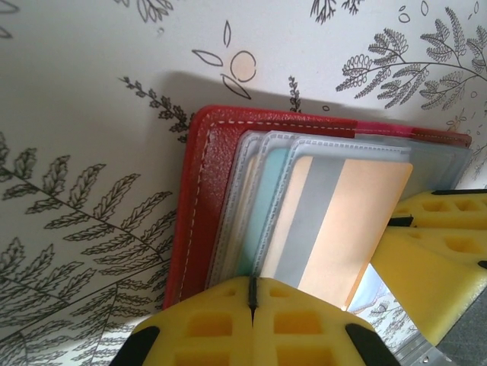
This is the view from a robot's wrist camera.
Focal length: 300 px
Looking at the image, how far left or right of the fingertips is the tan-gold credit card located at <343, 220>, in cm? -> 3.1 centimetres right
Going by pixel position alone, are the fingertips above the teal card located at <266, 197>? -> no
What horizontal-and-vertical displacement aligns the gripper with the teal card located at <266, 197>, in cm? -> 0.4 centimetres right and 3.3 centimetres up
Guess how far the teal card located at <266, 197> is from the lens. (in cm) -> 8.2 centimetres
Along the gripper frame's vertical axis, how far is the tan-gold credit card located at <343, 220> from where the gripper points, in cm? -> 1.6 centimetres up
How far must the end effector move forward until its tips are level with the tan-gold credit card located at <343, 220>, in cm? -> 1.6 centimetres
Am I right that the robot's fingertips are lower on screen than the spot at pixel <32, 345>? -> no
